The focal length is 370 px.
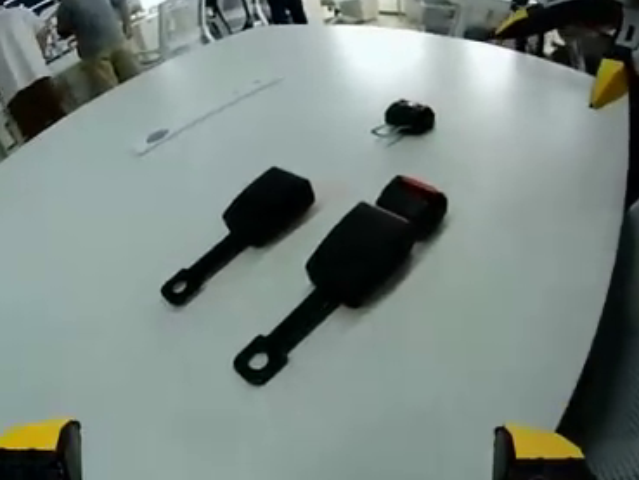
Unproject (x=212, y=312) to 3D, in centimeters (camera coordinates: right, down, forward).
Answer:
(-8.1, 5.6, 26.7)

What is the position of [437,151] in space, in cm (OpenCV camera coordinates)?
(13.1, -9.7, 38.5)

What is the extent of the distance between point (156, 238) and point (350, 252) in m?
0.201

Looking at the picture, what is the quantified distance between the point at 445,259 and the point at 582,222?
6.13 inches

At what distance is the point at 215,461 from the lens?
186mm

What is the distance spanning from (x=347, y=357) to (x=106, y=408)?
0.582ft

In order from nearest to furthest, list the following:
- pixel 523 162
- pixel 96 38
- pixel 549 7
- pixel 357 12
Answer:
pixel 549 7 < pixel 523 162 < pixel 96 38 < pixel 357 12

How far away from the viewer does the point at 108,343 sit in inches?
9.96

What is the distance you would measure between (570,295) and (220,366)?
0.268 m

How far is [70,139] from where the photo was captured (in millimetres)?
611

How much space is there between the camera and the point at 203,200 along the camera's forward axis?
1.223 feet

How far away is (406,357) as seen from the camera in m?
0.224

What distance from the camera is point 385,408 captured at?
0.202m

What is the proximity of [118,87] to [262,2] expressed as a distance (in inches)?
117.63

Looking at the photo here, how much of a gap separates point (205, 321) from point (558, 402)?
25.7 cm

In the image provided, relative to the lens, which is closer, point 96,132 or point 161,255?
point 161,255

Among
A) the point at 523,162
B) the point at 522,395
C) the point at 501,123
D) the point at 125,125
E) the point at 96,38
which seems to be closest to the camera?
the point at 522,395

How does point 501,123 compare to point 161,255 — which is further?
point 501,123

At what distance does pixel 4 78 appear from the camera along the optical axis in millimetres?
1441

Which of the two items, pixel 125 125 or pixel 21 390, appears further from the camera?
pixel 125 125

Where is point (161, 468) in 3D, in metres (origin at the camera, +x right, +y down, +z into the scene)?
(-0.095, 0.144, 0.182)

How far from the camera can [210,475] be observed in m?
0.179

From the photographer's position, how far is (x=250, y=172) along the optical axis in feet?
1.306
